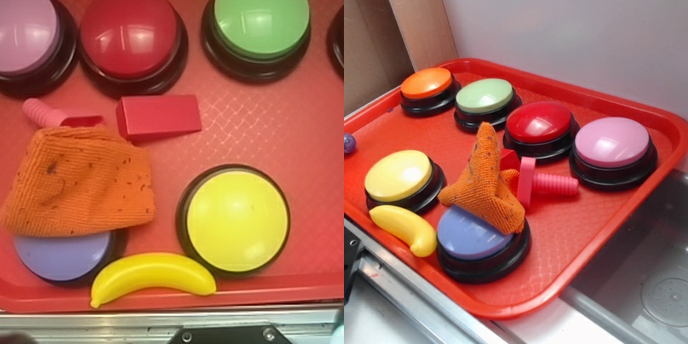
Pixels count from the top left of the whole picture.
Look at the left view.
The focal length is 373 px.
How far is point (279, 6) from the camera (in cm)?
27.3
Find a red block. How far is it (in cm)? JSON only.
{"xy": [159, 117], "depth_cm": 29.3}
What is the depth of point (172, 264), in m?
0.281
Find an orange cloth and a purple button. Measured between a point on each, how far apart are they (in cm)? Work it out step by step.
Orange cloth: pixel (79, 186), depth: about 24.1 cm
Purple button: pixel (62, 254), depth: about 27.8 cm
Difference in the image plane: about 5.4 cm
Depth difference = 27.8 - 24.1 = 3.7 cm
Straight-line distance = sqrt(difference in the image plane^2 + depth difference^2) = sqrt(5.4^2 + 3.7^2) = 6.5 cm
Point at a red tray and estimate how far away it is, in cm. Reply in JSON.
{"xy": [325, 139], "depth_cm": 30.6}
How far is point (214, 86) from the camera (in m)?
0.305
